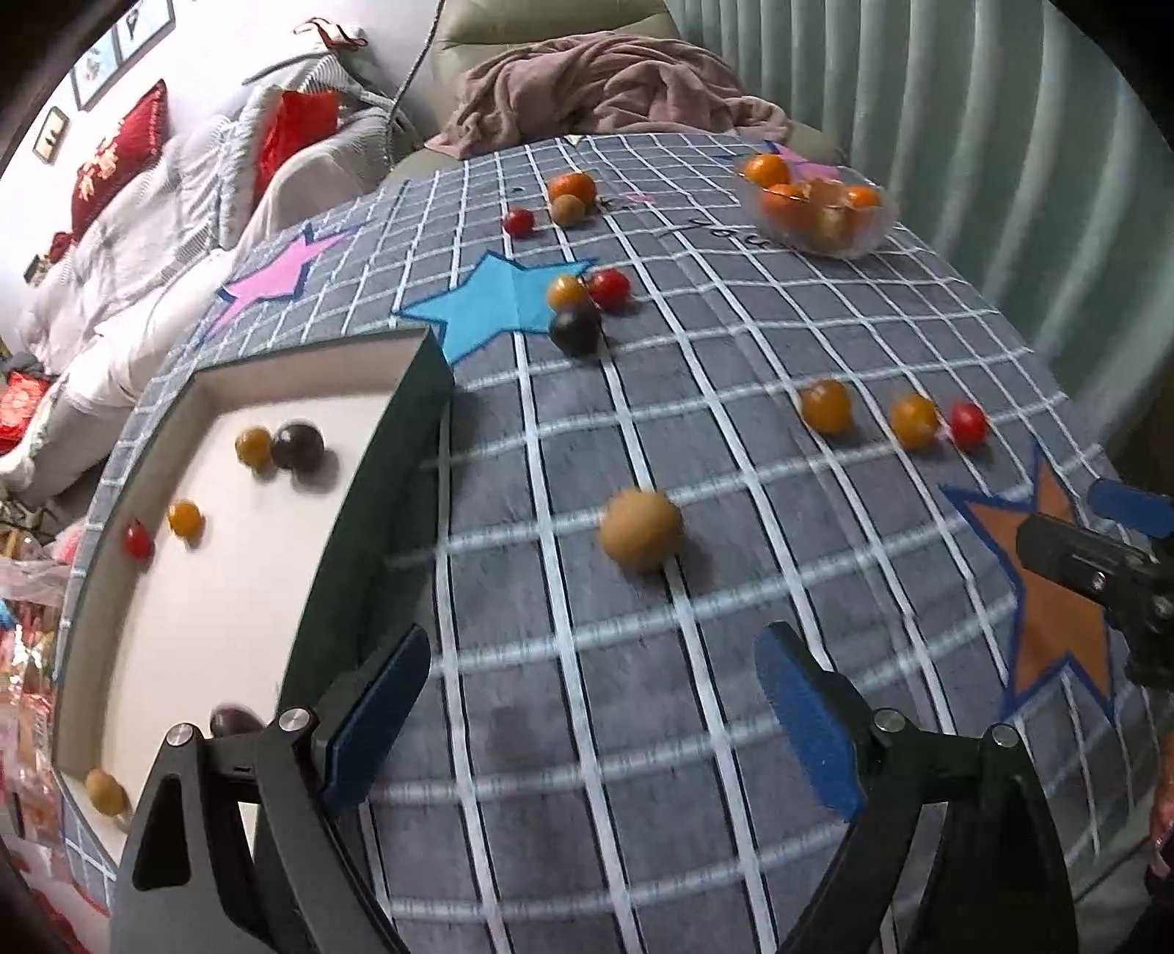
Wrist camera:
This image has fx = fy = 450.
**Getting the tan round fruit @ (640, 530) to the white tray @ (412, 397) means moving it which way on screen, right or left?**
left

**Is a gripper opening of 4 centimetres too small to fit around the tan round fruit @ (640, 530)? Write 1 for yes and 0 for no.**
0

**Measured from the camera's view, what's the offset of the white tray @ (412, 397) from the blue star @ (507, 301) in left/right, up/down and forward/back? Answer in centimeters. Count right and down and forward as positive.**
-2.4, 7.4, -7.2

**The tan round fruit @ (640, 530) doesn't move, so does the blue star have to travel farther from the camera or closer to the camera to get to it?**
closer

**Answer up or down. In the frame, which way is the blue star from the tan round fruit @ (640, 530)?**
up

